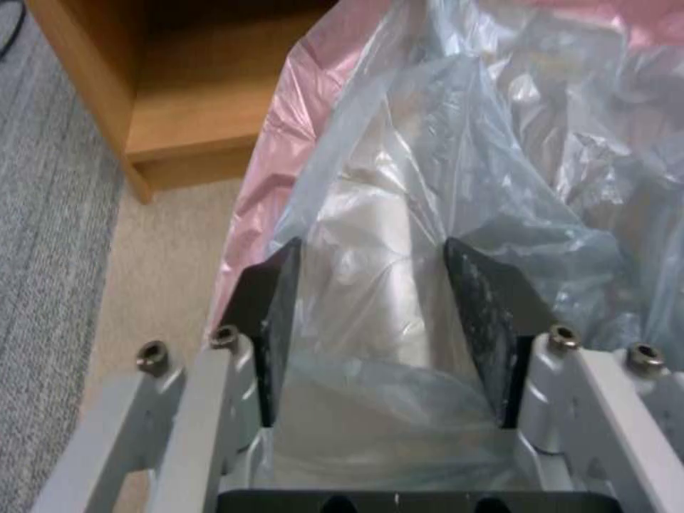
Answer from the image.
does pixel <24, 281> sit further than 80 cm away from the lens Nope.
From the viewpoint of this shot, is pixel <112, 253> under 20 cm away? Nope.
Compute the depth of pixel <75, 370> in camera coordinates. 38.4 cm.
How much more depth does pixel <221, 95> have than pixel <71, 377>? 8.3 cm.
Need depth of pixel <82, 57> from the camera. 35.6 cm.
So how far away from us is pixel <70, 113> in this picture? 55.7 cm.
